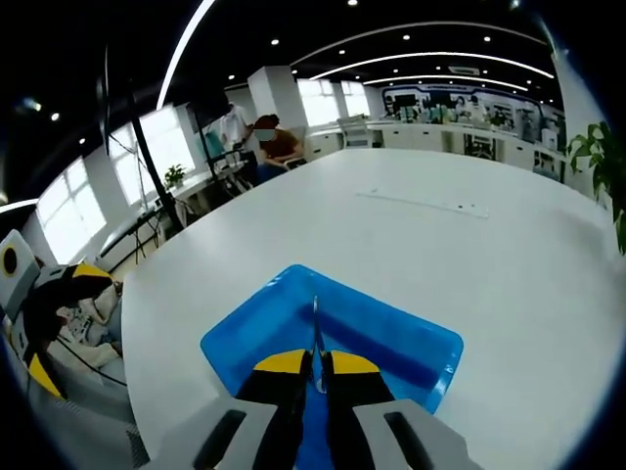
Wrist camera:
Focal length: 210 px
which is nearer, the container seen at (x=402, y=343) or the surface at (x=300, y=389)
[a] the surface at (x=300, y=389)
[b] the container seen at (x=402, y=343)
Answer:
a
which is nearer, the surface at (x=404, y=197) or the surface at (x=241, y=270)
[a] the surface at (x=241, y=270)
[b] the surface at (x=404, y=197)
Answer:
a
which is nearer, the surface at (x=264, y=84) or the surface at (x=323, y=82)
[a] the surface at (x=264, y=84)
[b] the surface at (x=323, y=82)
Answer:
a
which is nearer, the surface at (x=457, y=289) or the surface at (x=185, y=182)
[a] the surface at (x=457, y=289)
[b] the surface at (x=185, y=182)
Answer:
a
